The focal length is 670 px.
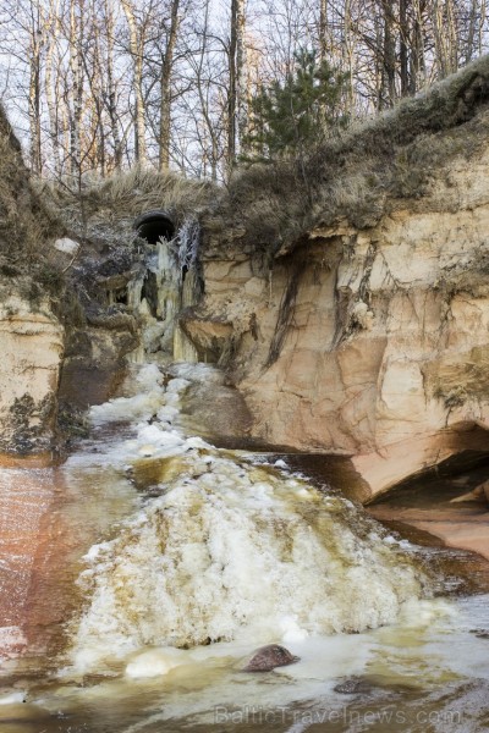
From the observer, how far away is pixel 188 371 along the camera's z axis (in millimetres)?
10047

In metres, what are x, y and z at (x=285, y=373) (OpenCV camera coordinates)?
(0.55, 0.09, 8.97)

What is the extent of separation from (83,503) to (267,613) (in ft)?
6.32

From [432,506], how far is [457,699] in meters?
4.13

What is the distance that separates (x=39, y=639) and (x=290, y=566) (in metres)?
2.00

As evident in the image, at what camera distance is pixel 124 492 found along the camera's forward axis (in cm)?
611

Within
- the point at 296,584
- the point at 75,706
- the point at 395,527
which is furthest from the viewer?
the point at 395,527

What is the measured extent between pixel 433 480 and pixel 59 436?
165 inches

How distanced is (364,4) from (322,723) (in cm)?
1733

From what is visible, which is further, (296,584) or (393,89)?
(393,89)

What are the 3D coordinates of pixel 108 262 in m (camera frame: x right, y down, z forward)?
(-2.42, -1.86, 11.86)

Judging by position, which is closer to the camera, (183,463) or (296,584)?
(296,584)

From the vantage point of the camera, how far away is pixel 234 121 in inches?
633

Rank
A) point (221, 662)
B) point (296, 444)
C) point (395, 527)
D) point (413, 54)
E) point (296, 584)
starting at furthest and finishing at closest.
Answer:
point (413, 54) > point (296, 444) > point (395, 527) > point (296, 584) > point (221, 662)

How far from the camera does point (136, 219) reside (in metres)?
13.1

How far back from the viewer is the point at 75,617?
4.55 m

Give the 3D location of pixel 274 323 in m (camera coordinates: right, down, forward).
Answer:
(0.44, -0.64, 9.83)

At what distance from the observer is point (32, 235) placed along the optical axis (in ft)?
25.5

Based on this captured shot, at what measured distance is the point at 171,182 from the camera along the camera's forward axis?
14.1 meters

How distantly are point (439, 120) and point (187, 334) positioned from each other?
4806 millimetres

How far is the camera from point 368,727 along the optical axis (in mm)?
3219

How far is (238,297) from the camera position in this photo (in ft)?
34.6

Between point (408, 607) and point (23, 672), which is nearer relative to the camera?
point (23, 672)
